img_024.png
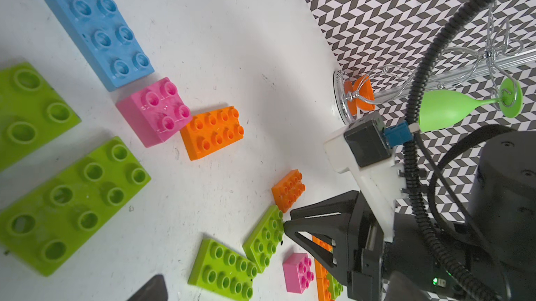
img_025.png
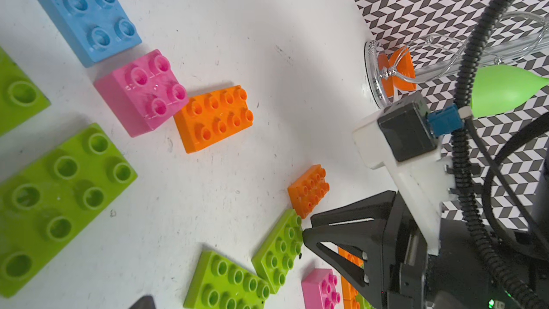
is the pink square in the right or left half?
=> left
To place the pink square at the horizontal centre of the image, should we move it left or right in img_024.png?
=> right
